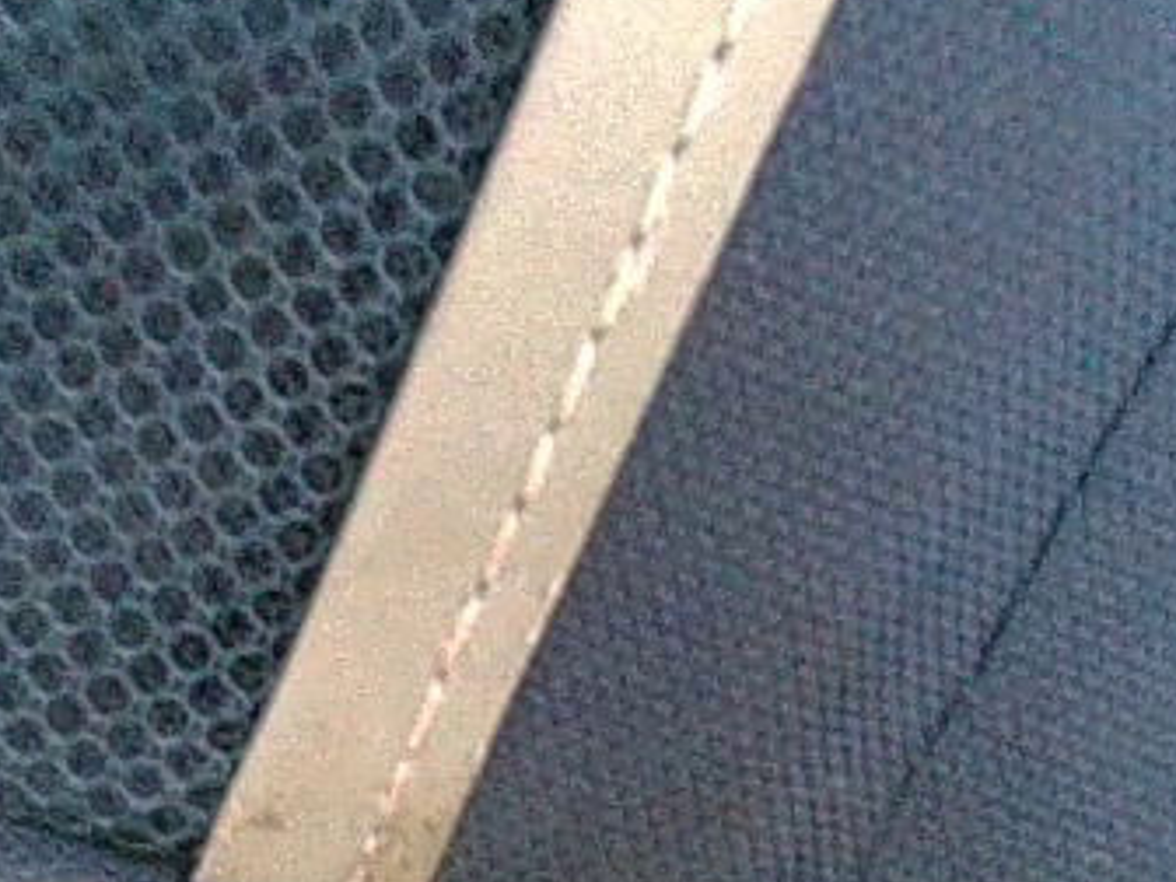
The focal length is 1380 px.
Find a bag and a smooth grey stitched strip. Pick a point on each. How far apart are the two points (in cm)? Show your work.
Bag: at (1058, 411), depth ~ 6.7 cm
Smooth grey stitched strip: at (568, 344), depth ~ 6.5 cm
Offset in the image plane ~ 2.4 cm
Depth offset = 6.7 - 6.5 = 0.2 cm
Distance = sqrt(offset in the image plane**2 + depth offset**2) = sqrt(2.4**2 + 0.2**2) = 2.4 cm
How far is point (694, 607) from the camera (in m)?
0.069
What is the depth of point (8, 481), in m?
0.069
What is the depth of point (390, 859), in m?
0.073
